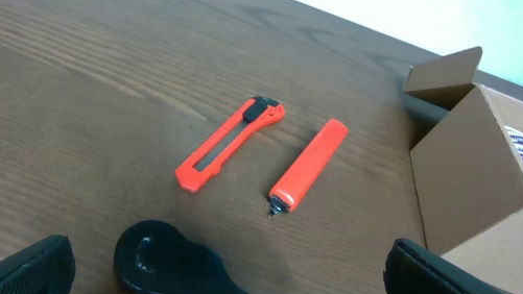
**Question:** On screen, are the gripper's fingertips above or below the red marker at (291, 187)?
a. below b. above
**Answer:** a

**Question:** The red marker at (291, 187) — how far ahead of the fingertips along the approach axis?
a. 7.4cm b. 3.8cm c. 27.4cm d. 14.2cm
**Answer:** d

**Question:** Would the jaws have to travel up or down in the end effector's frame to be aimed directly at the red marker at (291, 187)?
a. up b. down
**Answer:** b

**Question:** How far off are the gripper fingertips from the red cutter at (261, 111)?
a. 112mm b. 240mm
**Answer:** b

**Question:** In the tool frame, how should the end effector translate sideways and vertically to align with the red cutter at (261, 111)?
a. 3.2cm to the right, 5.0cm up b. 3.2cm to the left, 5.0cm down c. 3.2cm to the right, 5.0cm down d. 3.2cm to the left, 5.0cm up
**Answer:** c

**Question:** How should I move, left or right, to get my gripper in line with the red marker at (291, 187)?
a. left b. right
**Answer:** b

